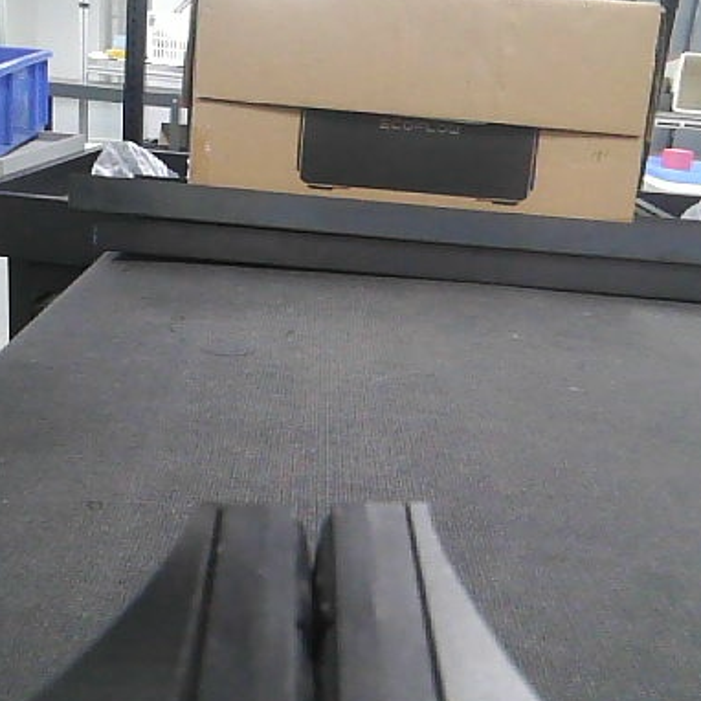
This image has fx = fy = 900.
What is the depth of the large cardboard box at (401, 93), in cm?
88.4
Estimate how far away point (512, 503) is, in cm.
48.3
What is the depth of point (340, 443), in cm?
54.0
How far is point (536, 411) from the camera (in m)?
0.61
